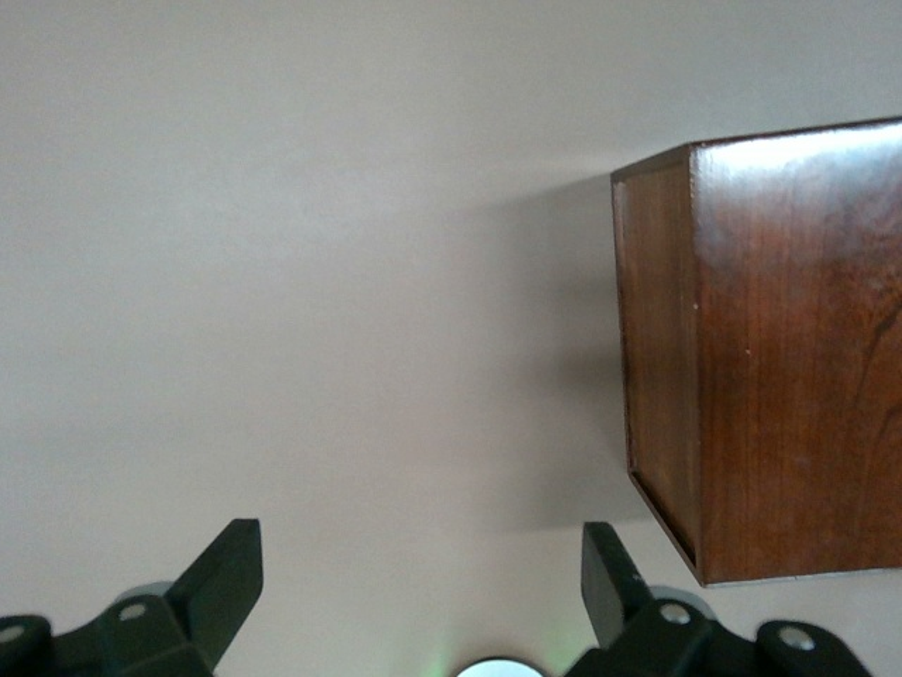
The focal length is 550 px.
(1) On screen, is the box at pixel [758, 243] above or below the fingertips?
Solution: above
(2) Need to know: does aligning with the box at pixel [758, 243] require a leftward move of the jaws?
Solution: nope
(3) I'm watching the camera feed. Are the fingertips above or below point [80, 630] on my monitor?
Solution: above
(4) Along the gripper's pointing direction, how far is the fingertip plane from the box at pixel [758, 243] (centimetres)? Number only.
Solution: 22.9
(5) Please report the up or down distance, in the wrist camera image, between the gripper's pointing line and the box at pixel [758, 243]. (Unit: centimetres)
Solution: up by 11.4
